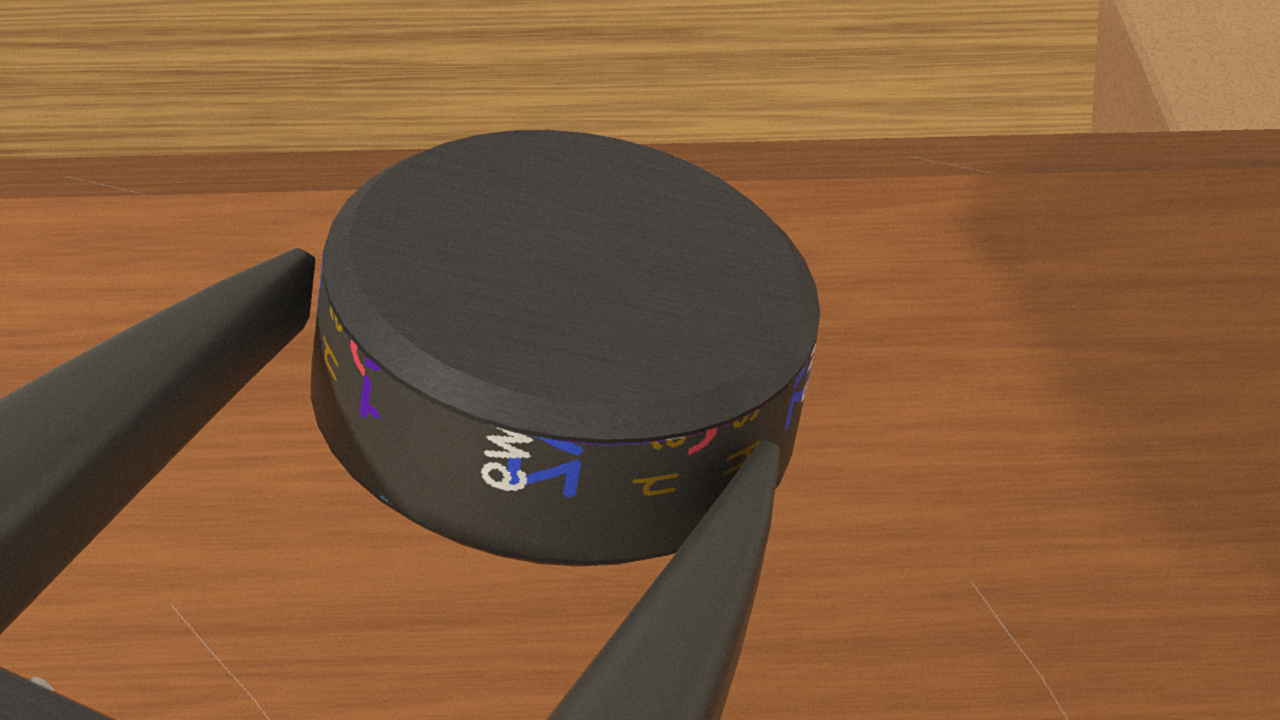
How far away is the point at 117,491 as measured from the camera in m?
0.56

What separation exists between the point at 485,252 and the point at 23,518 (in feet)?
0.32

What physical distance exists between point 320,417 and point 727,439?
0.236 ft

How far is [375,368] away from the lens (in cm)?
57.4

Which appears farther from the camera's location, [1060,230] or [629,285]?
[1060,230]

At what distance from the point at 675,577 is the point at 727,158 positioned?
22.7 centimetres

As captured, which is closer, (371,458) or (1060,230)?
(371,458)

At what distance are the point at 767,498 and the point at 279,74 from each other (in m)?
2.99

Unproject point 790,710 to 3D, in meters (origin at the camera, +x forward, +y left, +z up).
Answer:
(0.811, -0.035, -0.081)

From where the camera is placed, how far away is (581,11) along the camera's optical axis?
11.983 feet

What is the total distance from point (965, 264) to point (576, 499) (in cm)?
20.8

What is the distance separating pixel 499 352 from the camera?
572mm

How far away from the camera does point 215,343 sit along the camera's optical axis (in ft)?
1.90

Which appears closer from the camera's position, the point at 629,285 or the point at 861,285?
the point at 629,285

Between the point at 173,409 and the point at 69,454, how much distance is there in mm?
29

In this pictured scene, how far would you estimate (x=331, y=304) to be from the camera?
1.915 feet

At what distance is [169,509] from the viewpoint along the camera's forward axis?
77.9 cm

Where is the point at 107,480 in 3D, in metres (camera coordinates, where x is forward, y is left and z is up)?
(0.558, 0.084, -0.019)

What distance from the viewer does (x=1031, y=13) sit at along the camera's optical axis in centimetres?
364.1

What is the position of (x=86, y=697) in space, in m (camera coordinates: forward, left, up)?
(0.801, 0.126, -0.077)

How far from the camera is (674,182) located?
2.026 feet
